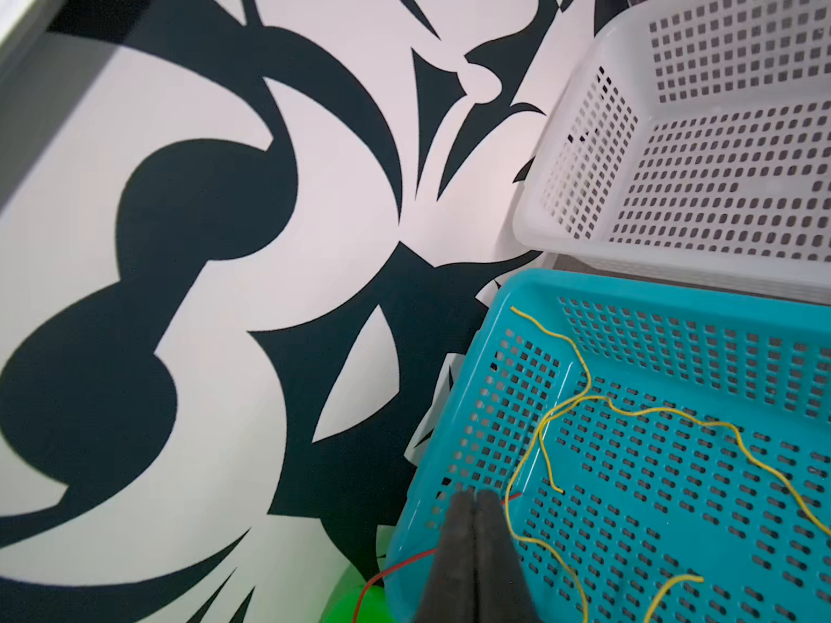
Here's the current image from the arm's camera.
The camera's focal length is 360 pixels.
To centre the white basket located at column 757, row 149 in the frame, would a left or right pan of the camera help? Right.
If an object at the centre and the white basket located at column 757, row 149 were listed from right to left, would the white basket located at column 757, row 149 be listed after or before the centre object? Before.
